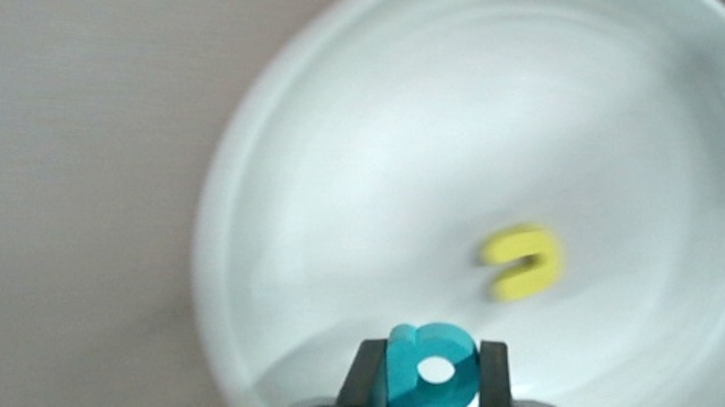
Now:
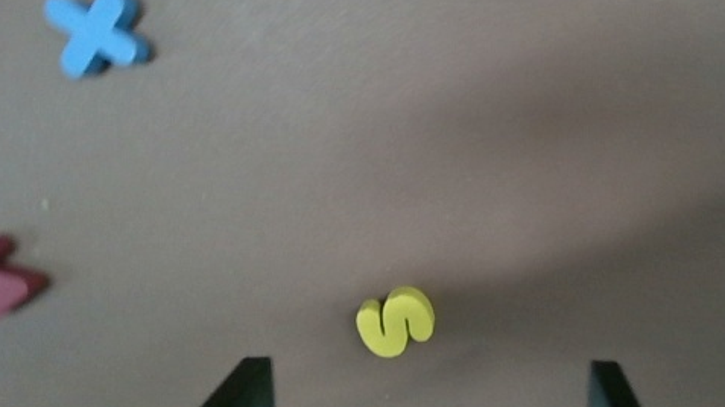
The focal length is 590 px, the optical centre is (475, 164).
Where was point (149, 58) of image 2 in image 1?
out of view
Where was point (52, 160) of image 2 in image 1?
out of view
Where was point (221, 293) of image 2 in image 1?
out of view
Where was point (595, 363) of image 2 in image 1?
on the gripper
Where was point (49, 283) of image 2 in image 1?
out of view
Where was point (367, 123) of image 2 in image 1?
out of view
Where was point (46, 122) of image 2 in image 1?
out of view
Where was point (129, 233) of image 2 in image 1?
out of view
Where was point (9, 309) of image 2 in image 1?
out of view
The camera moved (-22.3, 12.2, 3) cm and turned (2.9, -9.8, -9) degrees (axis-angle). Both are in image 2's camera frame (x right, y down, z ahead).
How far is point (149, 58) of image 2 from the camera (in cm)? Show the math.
In image 1: out of view, so can't triangulate
Depth by eye ≈ 18.9 cm
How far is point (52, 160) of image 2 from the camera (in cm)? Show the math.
In image 1: out of view, so can't triangulate
Depth by eye ≈ 19.6 cm
